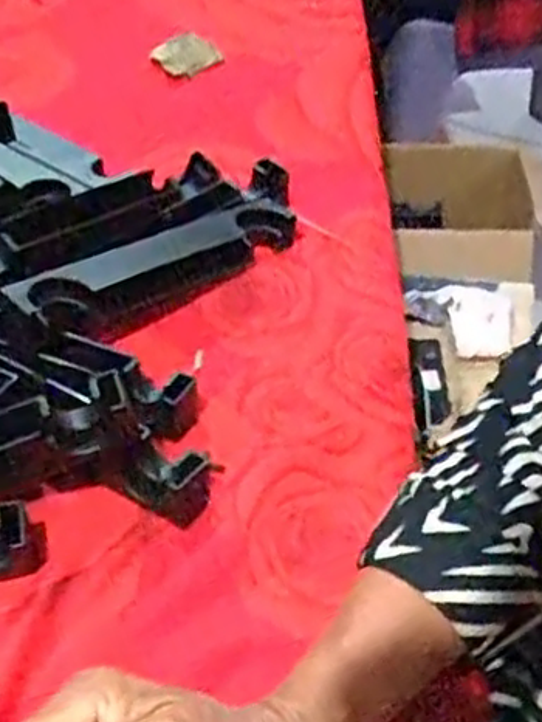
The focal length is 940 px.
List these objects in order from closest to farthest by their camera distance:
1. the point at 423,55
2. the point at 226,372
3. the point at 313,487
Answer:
the point at 313,487, the point at 226,372, the point at 423,55

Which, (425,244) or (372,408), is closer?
(372,408)

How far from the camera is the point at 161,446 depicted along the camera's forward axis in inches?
19.61

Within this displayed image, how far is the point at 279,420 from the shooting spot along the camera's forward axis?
0.51 meters

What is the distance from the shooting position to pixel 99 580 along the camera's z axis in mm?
432

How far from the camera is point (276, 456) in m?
0.48

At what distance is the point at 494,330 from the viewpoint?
3.303ft

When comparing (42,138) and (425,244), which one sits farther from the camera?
(425,244)

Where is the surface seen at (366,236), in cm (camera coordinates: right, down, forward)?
(6.4, -8.3, 64.3)

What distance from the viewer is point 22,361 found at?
1.669 ft

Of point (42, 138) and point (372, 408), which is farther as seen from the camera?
point (42, 138)

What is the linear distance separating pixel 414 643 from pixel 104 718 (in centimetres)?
12.2

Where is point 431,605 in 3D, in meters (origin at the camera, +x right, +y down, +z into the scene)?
(0.061, 0.092, 0.350)

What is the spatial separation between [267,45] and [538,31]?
523 mm

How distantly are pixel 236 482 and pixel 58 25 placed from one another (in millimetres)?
567

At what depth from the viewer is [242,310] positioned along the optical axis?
0.59 m

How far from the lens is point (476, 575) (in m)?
0.36

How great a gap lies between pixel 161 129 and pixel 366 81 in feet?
0.56

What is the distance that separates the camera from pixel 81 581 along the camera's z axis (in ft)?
1.42

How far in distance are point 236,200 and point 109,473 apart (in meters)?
0.23

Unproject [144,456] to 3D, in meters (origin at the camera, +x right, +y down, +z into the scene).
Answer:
(-0.063, 0.048, 0.469)

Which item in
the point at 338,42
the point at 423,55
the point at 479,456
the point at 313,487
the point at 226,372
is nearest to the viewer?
the point at 479,456

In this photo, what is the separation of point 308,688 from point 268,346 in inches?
10.74
